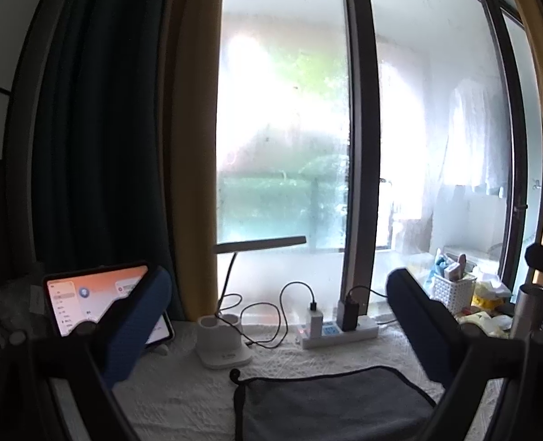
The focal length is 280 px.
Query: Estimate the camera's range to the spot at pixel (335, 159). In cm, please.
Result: 75.2 cm
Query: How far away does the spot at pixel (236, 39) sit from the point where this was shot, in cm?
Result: 65.3 cm
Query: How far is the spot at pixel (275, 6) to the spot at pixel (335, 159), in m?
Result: 0.510 m
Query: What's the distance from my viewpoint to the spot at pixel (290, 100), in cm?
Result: 70.7 cm
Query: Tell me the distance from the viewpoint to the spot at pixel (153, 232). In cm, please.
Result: 52.9 cm
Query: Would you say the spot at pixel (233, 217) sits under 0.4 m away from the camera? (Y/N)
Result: N
